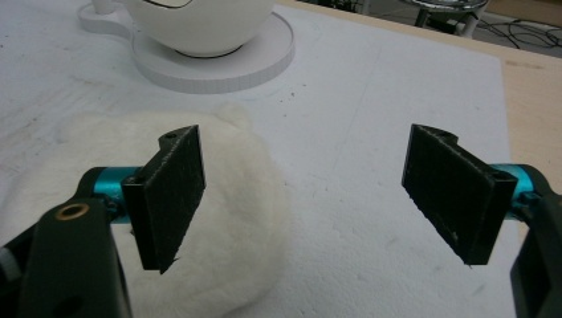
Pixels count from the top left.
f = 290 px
Quick one: depth of the spot at pixel (224, 260), in centimeters? Leave out the unit. -> 15.9
Quick one: depth of the spot at pixel (237, 33), in centimeters? Leave out the unit. -> 24.7
Quick one: depth of the spot at pixel (216, 164), in centimeters? Leave out the unit. -> 20.3
Quick one: depth of the spot at pixel (216, 251), in centimeters? Leave out the unit. -> 16.2
Quick one: depth of the spot at pixel (461, 278), in centimeters? Leave out the unit. -> 15.4
Quick one: depth of the spot at pixel (269, 69), in centimeters? Leave out the unit. -> 27.1
